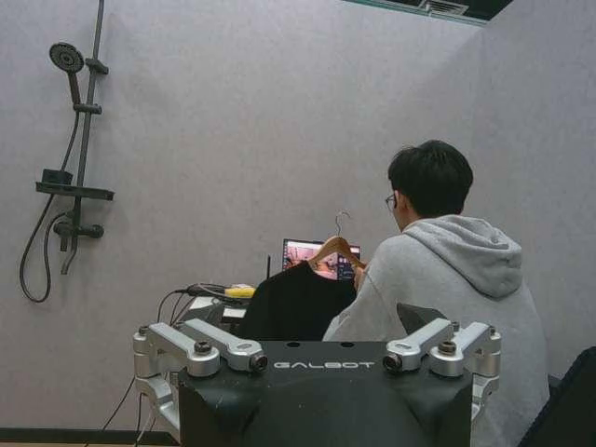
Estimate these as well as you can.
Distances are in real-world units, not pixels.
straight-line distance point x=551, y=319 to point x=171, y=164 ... 1.6 meters
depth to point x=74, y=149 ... 1.6 meters
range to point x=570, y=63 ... 1.3 meters
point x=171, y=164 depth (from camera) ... 1.7 meters
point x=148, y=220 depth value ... 1.7 meters
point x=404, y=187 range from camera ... 0.9 meters
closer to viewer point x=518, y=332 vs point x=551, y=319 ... point x=518, y=332
